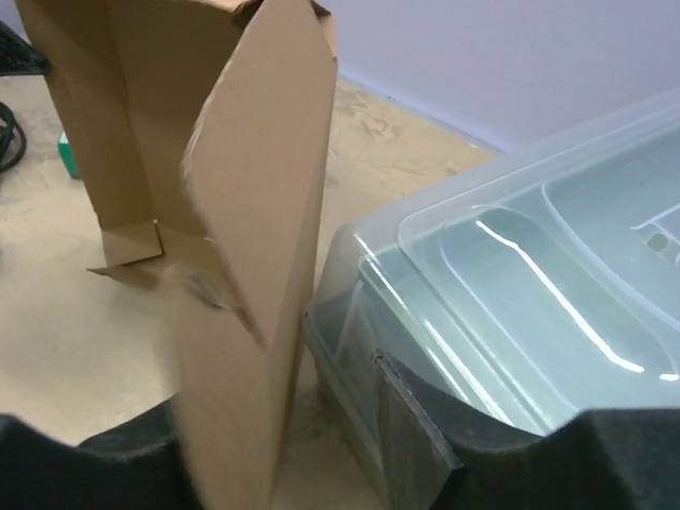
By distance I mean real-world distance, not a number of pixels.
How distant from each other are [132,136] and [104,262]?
0.486 ft

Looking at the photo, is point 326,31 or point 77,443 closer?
point 326,31

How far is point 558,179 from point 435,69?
41.6 cm

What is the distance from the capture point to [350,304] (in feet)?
0.845

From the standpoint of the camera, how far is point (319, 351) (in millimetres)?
310

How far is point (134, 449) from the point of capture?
6.1cm

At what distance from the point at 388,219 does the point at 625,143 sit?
17.7 centimetres

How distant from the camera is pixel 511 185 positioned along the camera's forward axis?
0.901ft

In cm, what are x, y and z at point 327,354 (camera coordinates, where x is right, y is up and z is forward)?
(-0.8, -6.5, 30.3)

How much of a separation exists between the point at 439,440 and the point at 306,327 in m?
0.246

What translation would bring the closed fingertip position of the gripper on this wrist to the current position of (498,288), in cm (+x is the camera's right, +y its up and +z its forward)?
(8.5, 1.2, 7.8)

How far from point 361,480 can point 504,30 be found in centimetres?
51.9

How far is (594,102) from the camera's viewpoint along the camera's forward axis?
0.550m

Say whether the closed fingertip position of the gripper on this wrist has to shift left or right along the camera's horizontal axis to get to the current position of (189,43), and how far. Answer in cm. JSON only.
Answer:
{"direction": "left", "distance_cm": 9.7}

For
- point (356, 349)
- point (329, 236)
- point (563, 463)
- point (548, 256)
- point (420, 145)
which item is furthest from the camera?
point (420, 145)

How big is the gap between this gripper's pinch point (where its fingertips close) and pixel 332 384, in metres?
0.169

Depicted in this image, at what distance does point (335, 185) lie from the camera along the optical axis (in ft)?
1.846

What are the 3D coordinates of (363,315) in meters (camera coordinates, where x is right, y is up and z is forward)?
(0.013, -0.033, 0.250)

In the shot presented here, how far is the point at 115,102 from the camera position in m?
0.371

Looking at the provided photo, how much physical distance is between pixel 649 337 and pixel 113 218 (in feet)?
1.434

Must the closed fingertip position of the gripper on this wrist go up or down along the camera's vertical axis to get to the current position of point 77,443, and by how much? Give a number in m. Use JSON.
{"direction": "down", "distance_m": 0.126}

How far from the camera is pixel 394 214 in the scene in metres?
0.257

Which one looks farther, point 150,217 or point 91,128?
point 150,217

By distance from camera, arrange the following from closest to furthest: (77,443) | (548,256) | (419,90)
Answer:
1. (548,256)
2. (77,443)
3. (419,90)

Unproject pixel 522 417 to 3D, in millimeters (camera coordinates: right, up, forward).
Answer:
(74, -66, 189)

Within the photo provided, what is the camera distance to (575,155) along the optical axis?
0.297 metres

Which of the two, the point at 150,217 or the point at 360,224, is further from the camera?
the point at 150,217
